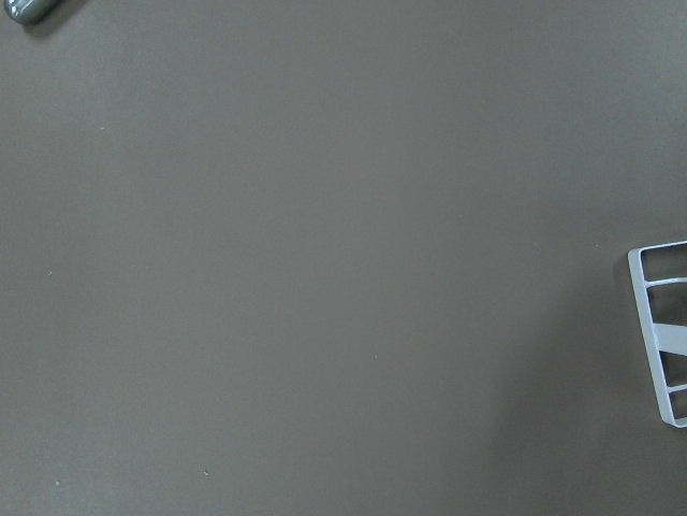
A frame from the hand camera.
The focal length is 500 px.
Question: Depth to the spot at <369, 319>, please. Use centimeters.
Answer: about 37.5 cm

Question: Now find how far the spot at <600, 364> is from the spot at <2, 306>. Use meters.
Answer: about 0.451 m

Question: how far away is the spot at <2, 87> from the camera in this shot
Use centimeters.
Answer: about 38.8 cm

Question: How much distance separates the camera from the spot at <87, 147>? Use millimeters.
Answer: about 384 mm

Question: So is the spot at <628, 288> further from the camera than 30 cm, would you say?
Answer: yes

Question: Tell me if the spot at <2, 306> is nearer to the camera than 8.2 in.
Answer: no

